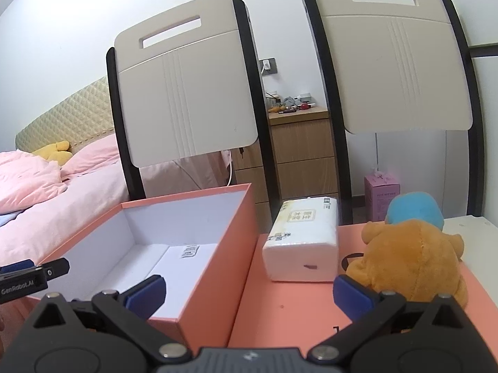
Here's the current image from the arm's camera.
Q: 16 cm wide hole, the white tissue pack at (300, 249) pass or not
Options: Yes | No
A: Yes
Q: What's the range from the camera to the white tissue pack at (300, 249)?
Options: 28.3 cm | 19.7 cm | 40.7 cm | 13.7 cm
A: 28.3 cm
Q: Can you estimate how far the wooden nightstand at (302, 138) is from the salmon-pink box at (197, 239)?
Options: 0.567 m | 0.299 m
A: 0.567 m
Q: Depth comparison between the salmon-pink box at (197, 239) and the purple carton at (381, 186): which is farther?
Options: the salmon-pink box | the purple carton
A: the purple carton
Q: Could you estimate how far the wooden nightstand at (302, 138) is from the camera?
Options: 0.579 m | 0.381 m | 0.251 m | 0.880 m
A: 0.880 m
